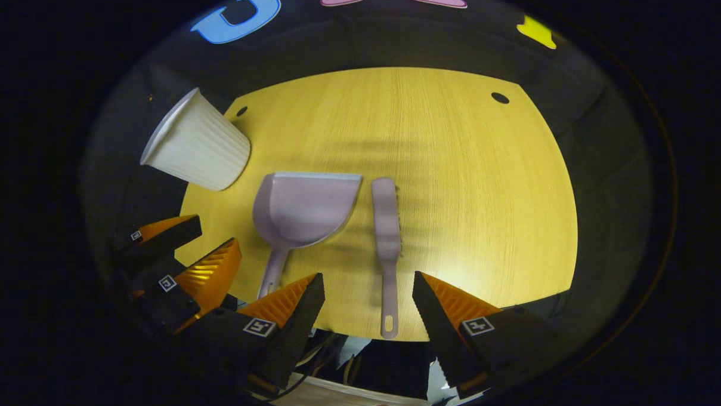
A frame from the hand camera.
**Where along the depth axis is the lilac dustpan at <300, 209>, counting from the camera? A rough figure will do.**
33 centimetres

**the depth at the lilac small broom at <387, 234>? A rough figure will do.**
26 centimetres

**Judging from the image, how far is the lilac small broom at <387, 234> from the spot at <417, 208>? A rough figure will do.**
7 centimetres

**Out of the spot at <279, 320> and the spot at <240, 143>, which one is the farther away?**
the spot at <240, 143>

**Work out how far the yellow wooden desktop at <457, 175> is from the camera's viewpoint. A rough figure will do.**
29 centimetres

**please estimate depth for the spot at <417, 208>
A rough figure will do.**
29 centimetres

